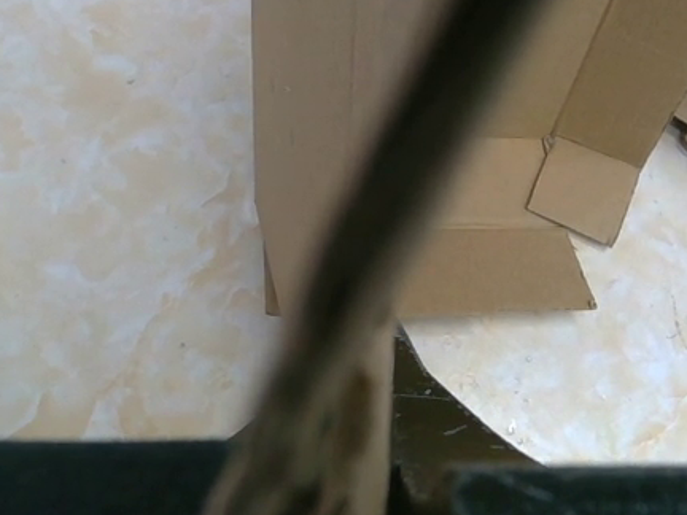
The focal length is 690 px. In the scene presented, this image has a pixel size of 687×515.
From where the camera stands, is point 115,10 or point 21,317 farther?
point 115,10

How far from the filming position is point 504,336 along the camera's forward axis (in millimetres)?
367

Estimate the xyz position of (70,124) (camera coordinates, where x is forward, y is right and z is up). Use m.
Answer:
(0.386, -0.152, 0.074)

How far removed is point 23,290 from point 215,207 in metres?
0.103

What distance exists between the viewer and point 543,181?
41.1cm

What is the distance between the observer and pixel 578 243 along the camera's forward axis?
399mm

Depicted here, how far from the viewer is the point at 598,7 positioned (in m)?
0.351

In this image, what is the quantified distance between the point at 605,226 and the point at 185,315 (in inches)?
9.63

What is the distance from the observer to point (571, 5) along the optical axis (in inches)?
13.94

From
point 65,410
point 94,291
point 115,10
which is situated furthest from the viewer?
point 115,10

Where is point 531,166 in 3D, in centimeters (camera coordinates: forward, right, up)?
(41.7, 11.6, 5.6)

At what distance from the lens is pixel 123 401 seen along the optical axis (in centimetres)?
32.6

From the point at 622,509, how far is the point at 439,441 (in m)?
0.050

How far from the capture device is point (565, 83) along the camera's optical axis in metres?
0.390

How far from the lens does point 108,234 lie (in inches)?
14.19

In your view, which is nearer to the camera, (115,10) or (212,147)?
(212,147)

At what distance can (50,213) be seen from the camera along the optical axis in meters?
0.361

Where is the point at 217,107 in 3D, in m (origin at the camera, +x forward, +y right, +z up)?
(0.404, -0.074, 0.089)

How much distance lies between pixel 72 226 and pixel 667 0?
324 millimetres

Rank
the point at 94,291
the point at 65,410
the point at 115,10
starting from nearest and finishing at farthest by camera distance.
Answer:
the point at 65,410, the point at 94,291, the point at 115,10

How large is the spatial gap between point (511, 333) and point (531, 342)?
1.2 centimetres

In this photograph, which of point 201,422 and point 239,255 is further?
point 239,255

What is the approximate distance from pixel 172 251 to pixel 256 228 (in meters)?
0.046
